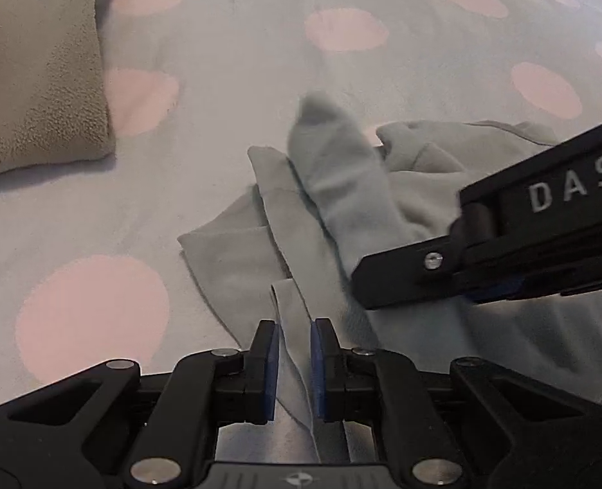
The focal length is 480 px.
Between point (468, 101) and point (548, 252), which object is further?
point (468, 101)

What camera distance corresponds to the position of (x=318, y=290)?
0.197 metres

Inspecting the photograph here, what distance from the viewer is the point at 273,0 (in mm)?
390

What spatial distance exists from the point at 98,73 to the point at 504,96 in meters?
0.299

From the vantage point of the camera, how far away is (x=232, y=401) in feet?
0.320

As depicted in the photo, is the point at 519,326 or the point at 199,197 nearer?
the point at 519,326

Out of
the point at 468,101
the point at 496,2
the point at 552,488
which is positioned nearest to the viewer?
the point at 552,488

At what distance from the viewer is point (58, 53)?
0.228 m

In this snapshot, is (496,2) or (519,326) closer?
(519,326)

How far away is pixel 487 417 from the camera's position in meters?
0.075

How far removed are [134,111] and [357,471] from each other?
27.9cm

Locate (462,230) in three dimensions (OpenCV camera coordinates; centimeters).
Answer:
(4.2, -0.3, 12.1)

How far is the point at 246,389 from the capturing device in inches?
3.90

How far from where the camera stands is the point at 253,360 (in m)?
0.111

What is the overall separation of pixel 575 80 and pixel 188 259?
394 millimetres

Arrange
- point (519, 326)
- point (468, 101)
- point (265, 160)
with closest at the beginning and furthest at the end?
1. point (519, 326)
2. point (265, 160)
3. point (468, 101)

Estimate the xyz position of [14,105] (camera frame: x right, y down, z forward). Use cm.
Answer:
(-15.6, -7.4, 21.8)

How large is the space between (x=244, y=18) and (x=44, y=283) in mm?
270

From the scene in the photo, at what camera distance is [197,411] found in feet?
0.257

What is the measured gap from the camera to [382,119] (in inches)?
12.15

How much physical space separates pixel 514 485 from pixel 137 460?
0.176 feet

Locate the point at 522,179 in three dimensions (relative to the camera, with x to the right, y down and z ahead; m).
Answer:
(0.053, -0.015, 0.105)

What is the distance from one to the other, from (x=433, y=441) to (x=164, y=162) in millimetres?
234
